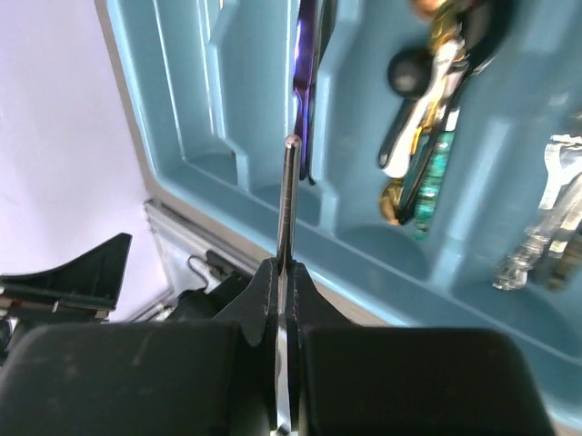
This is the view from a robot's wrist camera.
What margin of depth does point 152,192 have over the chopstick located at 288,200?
approximately 25.1 in

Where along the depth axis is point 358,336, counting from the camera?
approximately 1.5 in

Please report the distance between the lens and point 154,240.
approximately 33.6 in

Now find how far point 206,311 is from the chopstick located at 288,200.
approximately 19.2 in

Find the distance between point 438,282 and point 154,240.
approximately 27.9 in

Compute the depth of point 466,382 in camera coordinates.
approximately 1.2 in

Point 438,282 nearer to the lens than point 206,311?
yes

